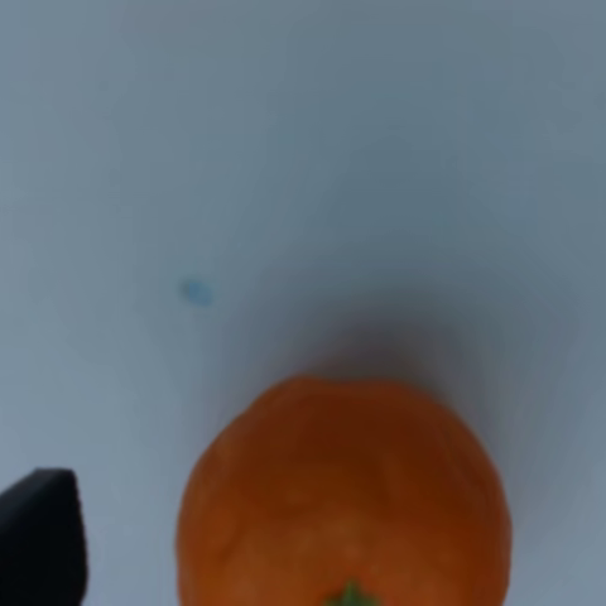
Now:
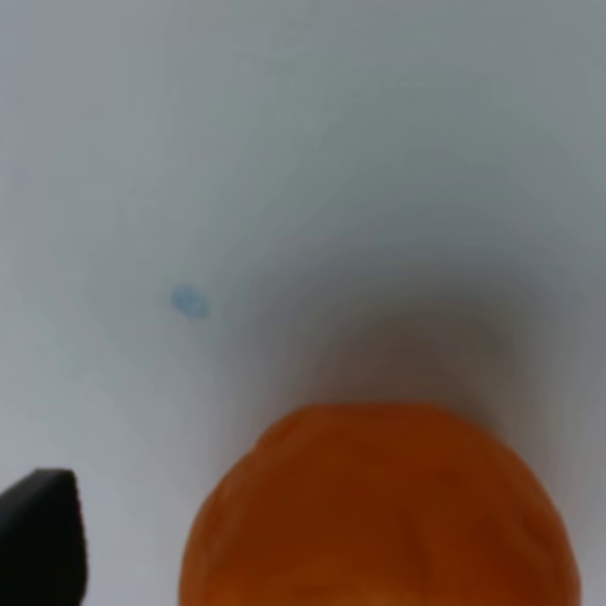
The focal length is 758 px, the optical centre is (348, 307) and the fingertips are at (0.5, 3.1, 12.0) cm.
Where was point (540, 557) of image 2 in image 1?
[477, 495]
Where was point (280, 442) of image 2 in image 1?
[270, 403]
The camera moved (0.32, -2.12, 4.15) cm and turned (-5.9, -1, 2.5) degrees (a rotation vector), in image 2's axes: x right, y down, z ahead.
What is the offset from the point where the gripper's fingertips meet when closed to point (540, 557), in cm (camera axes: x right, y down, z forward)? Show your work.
In image 1: (477, 495)
Lens distortion: small
Without the rotation = (477, 495) rotated by (5.9, 1, -2.5) degrees = (494, 408)
Shift in y = 408 - 557 = -149 px
Pixels from centre = 408 - 307 = 101 px
Depth = (focal length * move down - pixels from centre * move ahead) / shift = (758 * (-2.12) - 101 * 4.15) / (-149) = (-1606.96 - 419.15) / (-149) = -2026.11 / (-149) = 13.6 cm
Right of the camera = (x - centre x) * depth / focal length = (540 - 348) * 13.6 / 758 = 3.4 cm
Down from the camera = (y - centre y) * depth / focal length = (557 - 307) * 13.6 / 758 = 4.5 cm
From the fingertips = (right, down, depth) - fingertips = (3.4, 4.5, 13.6) - (0.5, 3.1, 12.0) = (2.9, 1.4, 1.6) cm
Between the fingers? no
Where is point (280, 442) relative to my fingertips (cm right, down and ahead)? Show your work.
In image 1: (270, 403)
Lens distortion: small
Without the rotation = (270, 403) rotated by (5.9, 1, -2.5) degrees = (286, 327)
Shift in y = 327 - 442 = -115 px
Pixels from centre = 327 - 307 = 20 px
Depth = (focal length * move down - pixels from centre * move ahead) / shift = (758 * (-2.12) - 20 * 4.15) / (-115) = (-1606.96 - 83) / (-115) = -1689.96 / (-115) = 14.7 cm
Right of the camera = (x - centre x) * depth / focal length = (280 - 348) * 14.7 / 758 = -1.3 cm
Down from the camera = (y - centre y) * depth / focal length = (442 - 307) * 14.7 / 758 = 2.6 cm
From the fingertips = (right, down, depth) - fingertips = (-1.3, 2.6, 14.7) - (0.5, 3.1, 12.0) = (-1.8, -0.5, 2.7) cm
Between the fingers? no
